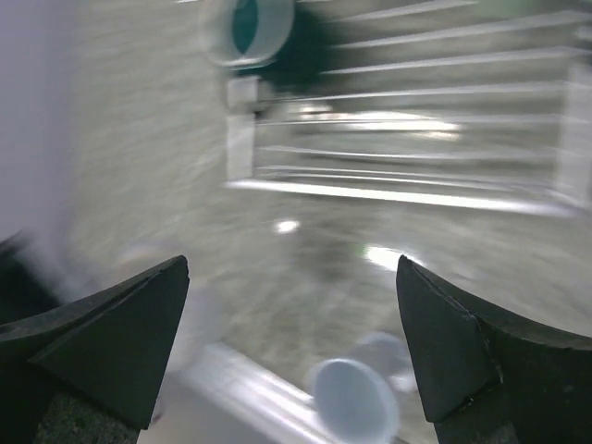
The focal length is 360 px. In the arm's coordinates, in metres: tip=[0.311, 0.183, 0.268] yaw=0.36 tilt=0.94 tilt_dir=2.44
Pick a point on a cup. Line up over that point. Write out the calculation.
Cup: at (356, 386)
Where the gripper would land: (442, 219)
Offset right in the picture ~ -0.051 m
Offset up in the picture ~ -0.150 m
Picture right, in the arm's axes = (cos(yaw), sin(yaw)) = (cos(0.36), sin(0.36)) = (0.936, 0.352)
Picture up, in the arm's axes = (-sin(yaw), cos(yaw)) = (-0.352, 0.936)
Move = offset right * picture right + offset up * picture up = -0.051 * (0.936, 0.352) + (-0.150) * (-0.352, 0.936) = (0.005, -0.158) m
New position = tip + move = (0.311, 0.183) + (0.005, -0.158) = (0.316, 0.025) m
Distance to move = sqrt(0.005**2 + (-0.158)**2) = 0.158 m
Already lined up (within 0.02 m)? 0.158 >= 0.02, so no
